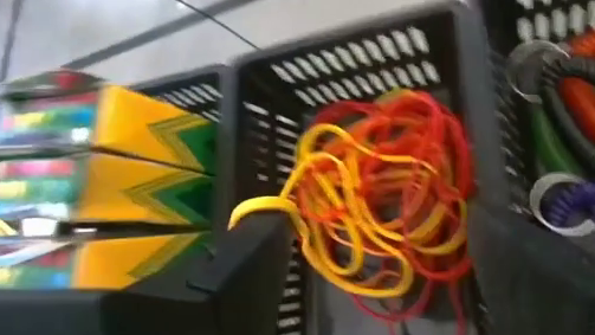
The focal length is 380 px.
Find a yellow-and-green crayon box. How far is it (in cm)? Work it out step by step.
Position in the image: (82, 187)
Edge pixels: (93, 222), (95, 152)
Span in the image = √((95 - 93)² + (222 - 152)²) = 70 px
Physical span ≈ 2.6 cm
Depth = focal length · physical span / span in the image = 380 · 2.6 / 70 = 14.1 cm
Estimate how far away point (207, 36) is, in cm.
174.7
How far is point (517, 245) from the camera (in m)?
0.08
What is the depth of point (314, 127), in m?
0.20
